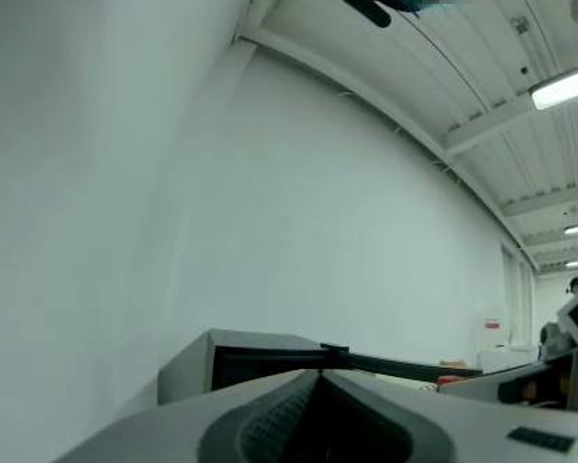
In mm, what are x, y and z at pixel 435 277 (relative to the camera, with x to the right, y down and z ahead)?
(1131, 329, 1381)

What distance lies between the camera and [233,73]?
1.048m

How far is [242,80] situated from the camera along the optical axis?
1.086 metres

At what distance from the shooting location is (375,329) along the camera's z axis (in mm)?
1038

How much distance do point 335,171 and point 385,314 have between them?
884 mm

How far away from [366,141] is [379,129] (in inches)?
9.34

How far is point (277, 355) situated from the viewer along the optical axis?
20.62 inches

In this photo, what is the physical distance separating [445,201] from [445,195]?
0.207 feet

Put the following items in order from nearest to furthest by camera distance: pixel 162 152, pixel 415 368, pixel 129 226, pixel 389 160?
pixel 415 368 < pixel 129 226 < pixel 162 152 < pixel 389 160

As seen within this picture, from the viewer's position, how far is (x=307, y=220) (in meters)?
1.033

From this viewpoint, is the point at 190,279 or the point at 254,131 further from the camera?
the point at 254,131

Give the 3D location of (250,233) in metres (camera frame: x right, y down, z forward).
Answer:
(-0.163, 0.008, 0.897)

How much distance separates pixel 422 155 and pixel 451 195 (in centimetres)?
51.2

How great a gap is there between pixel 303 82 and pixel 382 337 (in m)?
1.678

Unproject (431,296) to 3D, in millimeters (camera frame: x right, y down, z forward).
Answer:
(1055, 465, 1312)

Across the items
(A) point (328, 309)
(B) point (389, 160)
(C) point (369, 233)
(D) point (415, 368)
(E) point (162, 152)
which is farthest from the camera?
(B) point (389, 160)

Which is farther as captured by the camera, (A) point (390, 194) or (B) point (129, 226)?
(A) point (390, 194)

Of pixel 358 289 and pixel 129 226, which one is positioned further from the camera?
pixel 358 289

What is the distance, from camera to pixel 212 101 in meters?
0.950

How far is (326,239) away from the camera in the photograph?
104.8 cm

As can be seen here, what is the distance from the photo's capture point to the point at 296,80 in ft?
4.142

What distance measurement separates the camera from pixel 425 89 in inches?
52.18

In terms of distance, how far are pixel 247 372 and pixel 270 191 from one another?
0.750m
